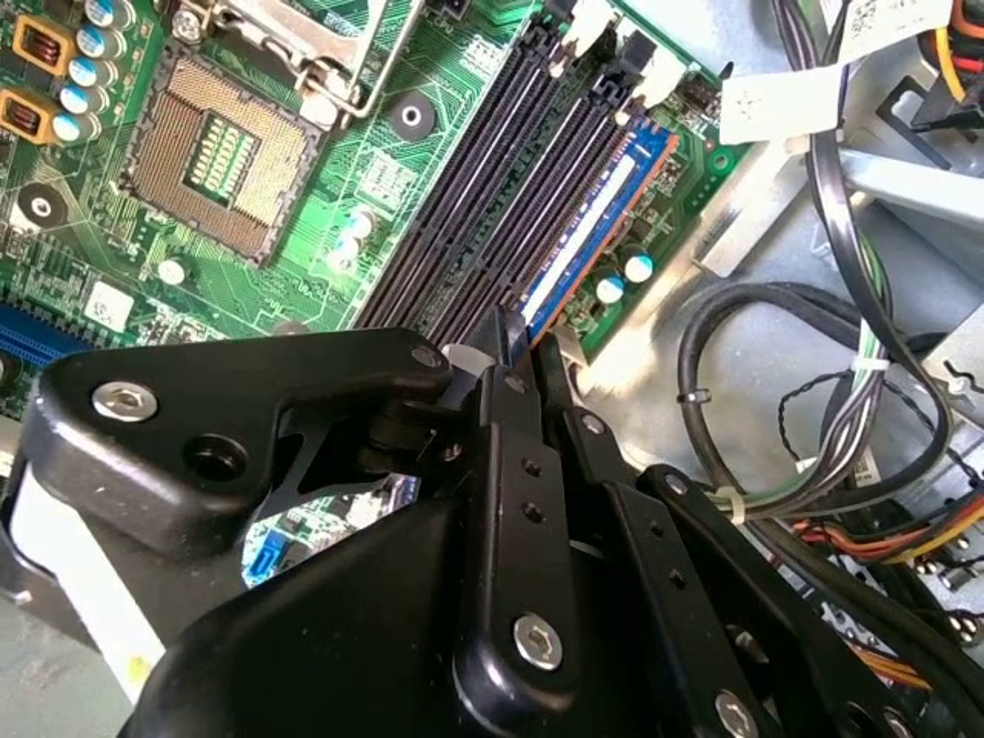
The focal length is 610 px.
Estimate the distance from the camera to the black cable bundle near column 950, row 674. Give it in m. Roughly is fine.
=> about 0.15 m
